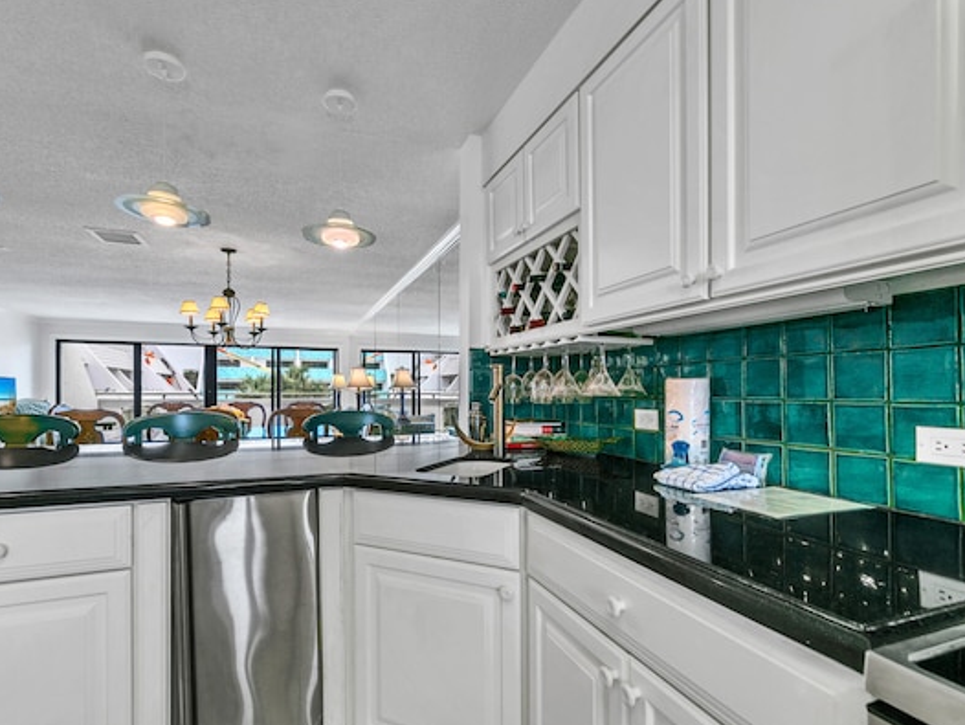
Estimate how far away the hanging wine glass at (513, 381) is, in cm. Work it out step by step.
Edge pixels: (512, 358), (514, 404)
Real span ~ 20.1 cm
Apparent span = sqrt((514 - 512)**2 + (404 - 358)**2) = 46 px
Focal length ~ 510 px
Distance = focal length * real span / apparent span = 510 * 20.1 / 46 = 222.8 cm
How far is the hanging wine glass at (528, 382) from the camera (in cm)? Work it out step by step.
Edge pixels: (530, 357), (525, 399)
Real span ~ 17.8 cm
Apparent span = sqrt((530 - 525)**2 + (399 - 357)**2) = 42 px
Distance = focal length * real span / apparent span = 510 * 17.8 / 42 = 216.1 cm
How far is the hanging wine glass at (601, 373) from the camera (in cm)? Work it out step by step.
Edge pixels: (600, 348), (600, 397)
Real span ~ 16.3 cm
Apparent span = 397 - 348 = 49 px
Distance = focal length * real span / apparent span = 510 * 16.3 / 49 = 169.7 cm
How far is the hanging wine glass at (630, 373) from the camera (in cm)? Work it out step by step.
Edge pixels: (627, 352), (642, 395)
Real span ~ 15.0 cm
Apparent span = sqrt((642 - 627)**2 + (395 - 352)**2) = 46 px
Distance = focal length * real span / apparent span = 510 * 15.0 / 46 = 166.3 cm
